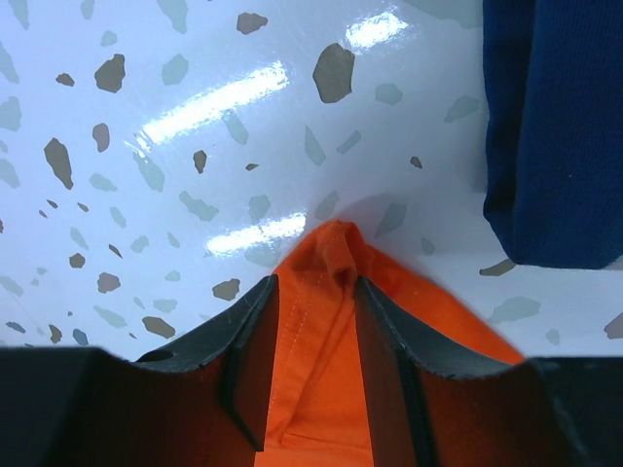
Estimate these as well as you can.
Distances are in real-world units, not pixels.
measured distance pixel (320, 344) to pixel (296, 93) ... 11.4 centimetres.
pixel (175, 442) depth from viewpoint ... 5.2 centimetres.
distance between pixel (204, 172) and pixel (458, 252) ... 10.9 centimetres.
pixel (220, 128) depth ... 15.0 centimetres.
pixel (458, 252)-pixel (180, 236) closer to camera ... Pixel (458, 252).
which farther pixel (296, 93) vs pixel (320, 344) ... Pixel (320, 344).
